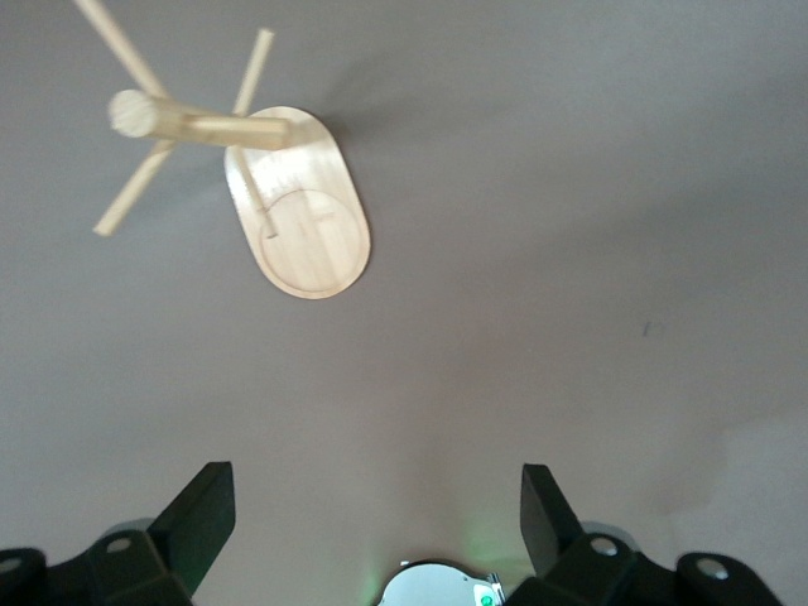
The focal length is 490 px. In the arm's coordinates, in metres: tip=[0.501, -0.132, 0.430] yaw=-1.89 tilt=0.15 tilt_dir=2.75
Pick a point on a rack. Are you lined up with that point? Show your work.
Rack: at (308, 234)
Where the gripper would land: (403, 273)
Offset right in the image ≈ -0.108 m
Offset up in the image ≈ 0.051 m
Image right, in the arm's axes = (cos(yaw), sin(yaw)) = (cos(-1.89), sin(-1.89)) = (-0.314, -0.949)
Image up, in the arm's axes = (-sin(yaw), cos(yaw)) = (0.949, -0.314)
Move = offset right × image right + offset up × image up = -0.108 × (-0.314, -0.949) + 0.051 × (0.949, -0.314) = (0.082, 0.086) m
New position = tip + move = (0.501, -0.132) + (0.082, 0.086) = (0.583, -0.046) m
Length of the move = √(0.082² + 0.086²) = 0.119 m
Lined up (within 0.02 m)? 0.119 ≥ 0.02, so no
